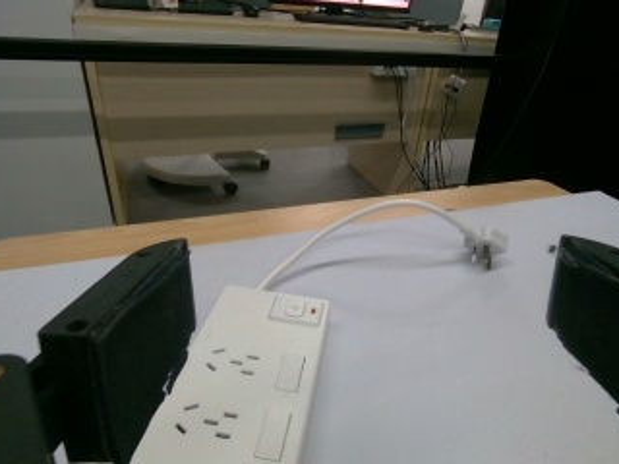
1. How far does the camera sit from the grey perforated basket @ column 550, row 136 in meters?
I don't see a grey perforated basket.
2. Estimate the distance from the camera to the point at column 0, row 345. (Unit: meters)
Approximately 0.300 metres
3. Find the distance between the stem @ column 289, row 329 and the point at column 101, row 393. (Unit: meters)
I don't see the stem anywhere in the frame.
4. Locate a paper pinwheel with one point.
I'd need a view that shows the paper pinwheel, and this one doesn't.
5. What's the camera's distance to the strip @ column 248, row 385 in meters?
Approximately 0.255 metres
